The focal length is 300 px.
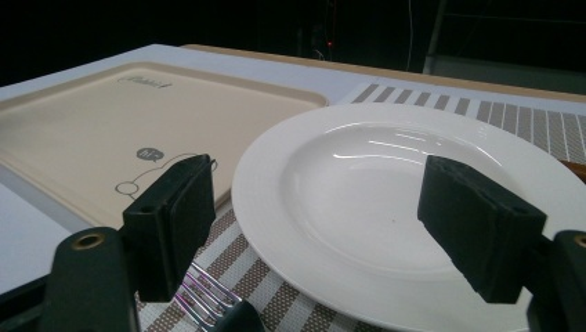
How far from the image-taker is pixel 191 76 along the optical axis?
458mm

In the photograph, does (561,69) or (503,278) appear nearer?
(503,278)

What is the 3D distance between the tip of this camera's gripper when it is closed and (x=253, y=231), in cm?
6.1

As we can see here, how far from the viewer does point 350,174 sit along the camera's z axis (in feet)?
0.768

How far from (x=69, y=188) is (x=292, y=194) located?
0.188m

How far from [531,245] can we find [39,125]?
0.453 metres

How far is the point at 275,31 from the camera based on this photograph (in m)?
1.573

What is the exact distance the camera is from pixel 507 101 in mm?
351

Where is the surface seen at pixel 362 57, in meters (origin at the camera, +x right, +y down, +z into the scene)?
(0.416, -0.641, 1.774)

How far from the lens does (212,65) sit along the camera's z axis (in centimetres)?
52.0

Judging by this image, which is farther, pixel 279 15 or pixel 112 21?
pixel 279 15

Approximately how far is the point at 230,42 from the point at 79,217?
1.359 meters

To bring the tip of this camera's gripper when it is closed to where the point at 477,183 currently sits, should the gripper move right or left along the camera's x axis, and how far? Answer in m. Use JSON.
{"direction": "right", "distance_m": 0.040}

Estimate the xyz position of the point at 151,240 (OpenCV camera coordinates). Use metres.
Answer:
(-0.031, 0.016, 0.066)

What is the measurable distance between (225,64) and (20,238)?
396 millimetres

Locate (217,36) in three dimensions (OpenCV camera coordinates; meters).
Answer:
(-0.339, -0.585, 1.358)

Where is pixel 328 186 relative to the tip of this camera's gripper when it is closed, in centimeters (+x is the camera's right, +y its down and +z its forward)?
(1.8, 0.9, 11.2)

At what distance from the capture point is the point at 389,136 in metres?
0.259

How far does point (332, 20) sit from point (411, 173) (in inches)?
70.78

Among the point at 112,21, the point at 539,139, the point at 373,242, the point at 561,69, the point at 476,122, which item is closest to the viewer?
the point at 373,242

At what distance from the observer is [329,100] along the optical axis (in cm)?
37.6

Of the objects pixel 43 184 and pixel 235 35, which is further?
pixel 235 35

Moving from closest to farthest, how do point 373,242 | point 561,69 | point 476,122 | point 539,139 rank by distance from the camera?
point 373,242
point 476,122
point 539,139
point 561,69

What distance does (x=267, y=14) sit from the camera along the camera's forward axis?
1492 millimetres

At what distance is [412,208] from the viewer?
0.675ft

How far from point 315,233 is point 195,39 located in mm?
1331

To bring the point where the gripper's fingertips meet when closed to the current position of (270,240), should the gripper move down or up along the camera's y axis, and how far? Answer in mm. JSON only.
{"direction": "down", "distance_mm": 32}
